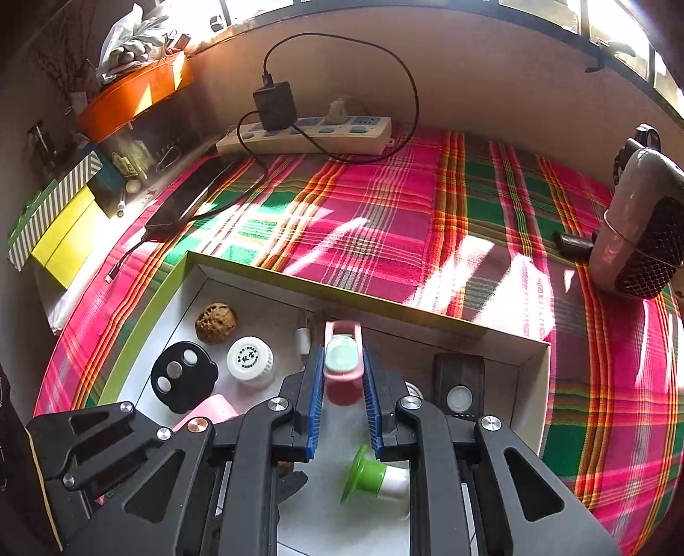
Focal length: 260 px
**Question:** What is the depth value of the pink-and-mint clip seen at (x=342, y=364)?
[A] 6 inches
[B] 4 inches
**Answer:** B

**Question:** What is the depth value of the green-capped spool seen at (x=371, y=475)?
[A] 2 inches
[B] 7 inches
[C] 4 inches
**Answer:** C

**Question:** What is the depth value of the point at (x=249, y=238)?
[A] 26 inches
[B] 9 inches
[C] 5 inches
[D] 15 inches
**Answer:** B

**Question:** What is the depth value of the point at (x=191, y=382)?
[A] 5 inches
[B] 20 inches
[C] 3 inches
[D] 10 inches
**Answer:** A

